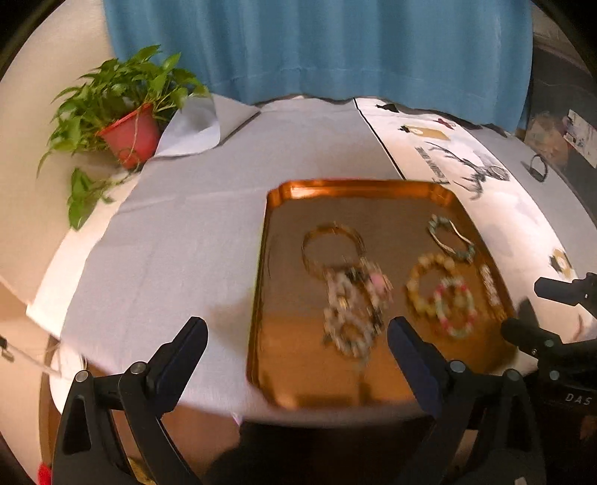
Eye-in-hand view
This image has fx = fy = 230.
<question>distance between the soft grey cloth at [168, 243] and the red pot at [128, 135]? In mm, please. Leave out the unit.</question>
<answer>316</answer>
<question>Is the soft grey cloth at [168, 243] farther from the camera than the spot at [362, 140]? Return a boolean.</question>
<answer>False</answer>
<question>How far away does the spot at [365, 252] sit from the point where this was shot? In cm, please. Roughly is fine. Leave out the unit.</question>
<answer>23</answer>
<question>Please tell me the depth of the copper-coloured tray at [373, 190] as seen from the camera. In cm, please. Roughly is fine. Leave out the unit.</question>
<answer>28</answer>
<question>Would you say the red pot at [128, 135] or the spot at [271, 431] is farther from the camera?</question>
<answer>red pot at [128, 135]</answer>
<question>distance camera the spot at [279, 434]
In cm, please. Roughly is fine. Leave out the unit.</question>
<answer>13</answer>
